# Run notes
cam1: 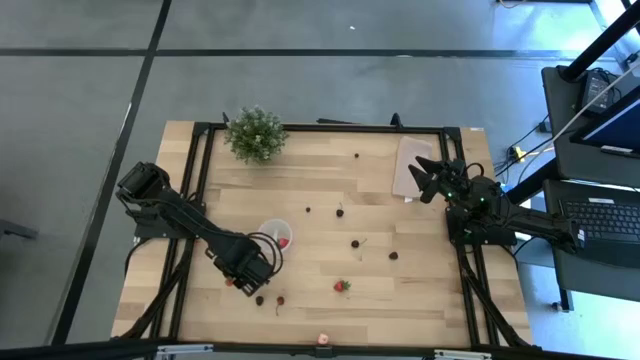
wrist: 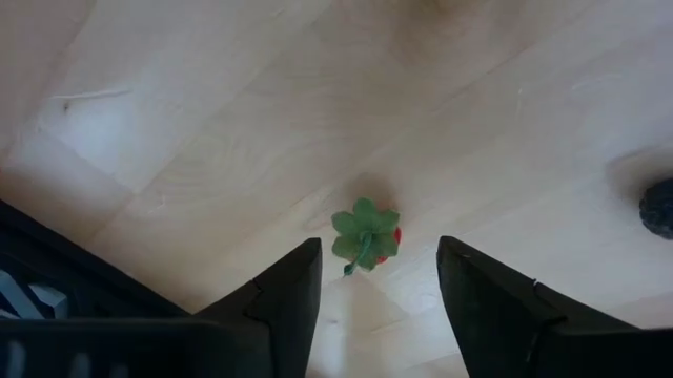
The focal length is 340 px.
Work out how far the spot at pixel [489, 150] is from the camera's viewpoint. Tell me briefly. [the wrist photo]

The depth is 12.3 centimetres.

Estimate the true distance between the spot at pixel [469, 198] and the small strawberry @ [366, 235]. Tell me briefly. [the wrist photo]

Estimated: 4.4 centimetres.

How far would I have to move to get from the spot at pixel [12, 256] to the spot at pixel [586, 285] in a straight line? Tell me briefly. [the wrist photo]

It comes to 26.7 centimetres.

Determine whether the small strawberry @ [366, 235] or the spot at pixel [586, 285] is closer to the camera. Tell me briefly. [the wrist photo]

The small strawberry @ [366, 235] is in front.

